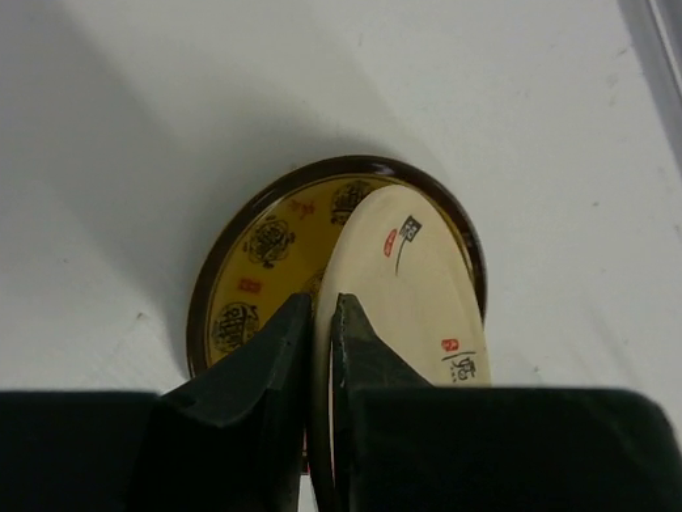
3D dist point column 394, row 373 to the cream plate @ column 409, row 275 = 112 mm.
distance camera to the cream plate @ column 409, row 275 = 197 mm.
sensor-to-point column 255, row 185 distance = 226 mm.
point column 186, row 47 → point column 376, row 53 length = 87 mm.
